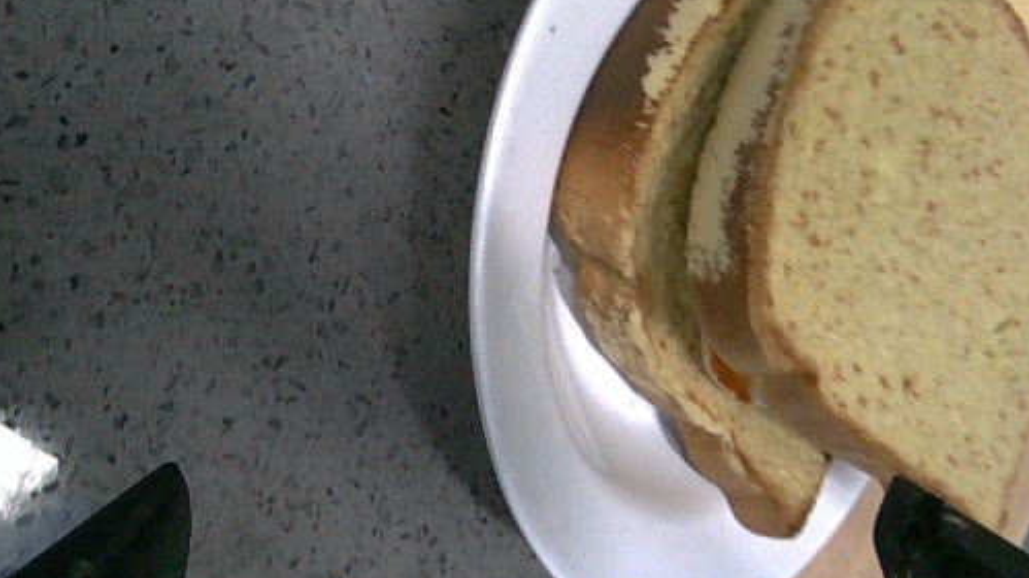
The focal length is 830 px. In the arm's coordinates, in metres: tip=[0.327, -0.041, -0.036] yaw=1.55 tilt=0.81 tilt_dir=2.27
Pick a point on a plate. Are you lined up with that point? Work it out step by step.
Plate: at (625, 525)
Spot straight below the gripper: (263, 433)
Error right in the image: about 0.084 m
Error up in the image: about -0.024 m
Image right, in the arm's axes = (cos(yaw), sin(yaw)) = (cos(1.55), sin(1.55)) = (0.021, 1.000)
Image up, in the arm's axes = (-sin(yaw), cos(yaw)) = (-1.000, 0.021)
Move = error right * image right + error up * image up = 0.084 * (0.021, 1.000) + (-0.024) * (-1.000, 0.021) = (0.026, 0.083) m
New position = tip + move = (0.327, -0.041) + (0.026, 0.083) = (0.353, 0.042) m
Distance to move = sqrt(0.026^2 + 0.083^2) = 0.087 m
Lined up (within 0.02 m)? 0.087 >= 0.02, so no
